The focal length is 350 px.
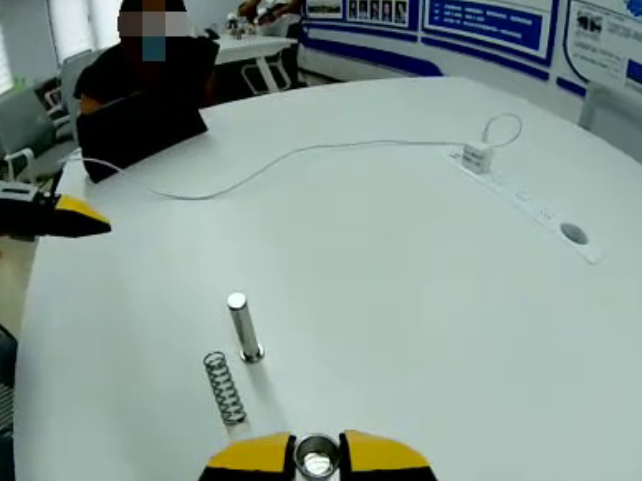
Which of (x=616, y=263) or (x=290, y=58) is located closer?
(x=616, y=263)

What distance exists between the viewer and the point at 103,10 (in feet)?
9.441

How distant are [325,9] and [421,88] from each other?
11.417 feet

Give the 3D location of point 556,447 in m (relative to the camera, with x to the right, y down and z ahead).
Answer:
(0.157, 0.131, 0.160)

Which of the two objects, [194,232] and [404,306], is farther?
[194,232]

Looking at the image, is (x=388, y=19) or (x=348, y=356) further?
(x=388, y=19)

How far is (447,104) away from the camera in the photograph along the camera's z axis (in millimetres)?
714

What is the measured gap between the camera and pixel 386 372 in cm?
21.9

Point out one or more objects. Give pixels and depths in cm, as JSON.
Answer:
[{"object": "spring", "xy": [224, 389], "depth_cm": 20.1}]

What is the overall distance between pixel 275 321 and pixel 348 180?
0.224 meters

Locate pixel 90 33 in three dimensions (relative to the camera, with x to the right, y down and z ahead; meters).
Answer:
(-2.719, -2.557, 2.950)

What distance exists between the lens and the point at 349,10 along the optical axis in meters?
3.077

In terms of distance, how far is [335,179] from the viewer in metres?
0.426

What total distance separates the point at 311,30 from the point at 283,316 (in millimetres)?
4524

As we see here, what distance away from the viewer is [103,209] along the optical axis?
40.4 cm

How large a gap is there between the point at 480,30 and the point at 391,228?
7.898 ft

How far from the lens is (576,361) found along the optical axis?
0.691ft

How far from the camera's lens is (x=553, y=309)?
25.3cm
